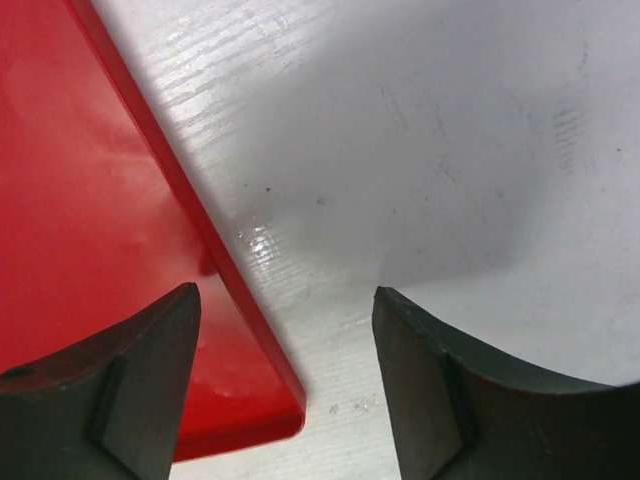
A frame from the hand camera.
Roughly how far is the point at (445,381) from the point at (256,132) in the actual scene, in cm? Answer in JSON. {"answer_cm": 8.9}
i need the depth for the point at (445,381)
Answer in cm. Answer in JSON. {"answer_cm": 7.8}
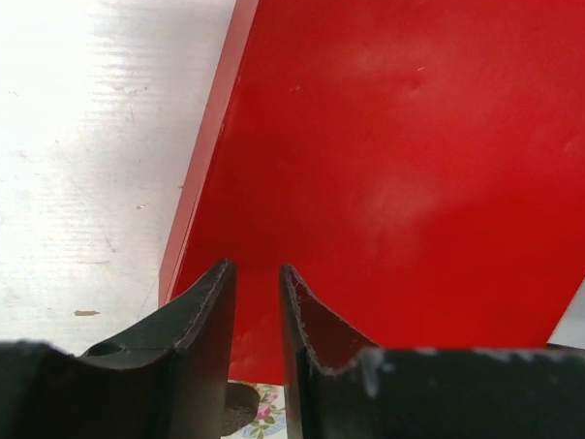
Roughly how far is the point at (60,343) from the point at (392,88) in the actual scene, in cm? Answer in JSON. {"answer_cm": 21.3}
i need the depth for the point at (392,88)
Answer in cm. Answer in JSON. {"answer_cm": 15.3}
